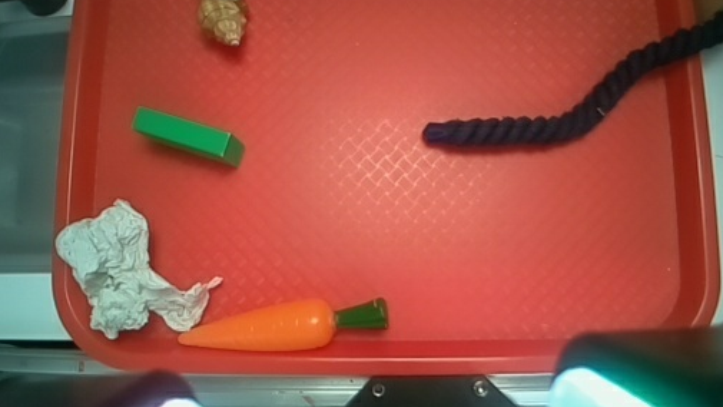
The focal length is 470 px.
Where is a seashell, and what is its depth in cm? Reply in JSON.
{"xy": [219, 5], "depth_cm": 27.4}
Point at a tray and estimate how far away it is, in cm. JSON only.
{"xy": [378, 356], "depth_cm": 27.8}
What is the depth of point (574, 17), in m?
0.308
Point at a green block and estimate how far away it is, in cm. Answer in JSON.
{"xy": [188, 135], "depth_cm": 27.4}
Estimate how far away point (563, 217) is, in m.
0.296
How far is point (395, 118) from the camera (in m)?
0.301
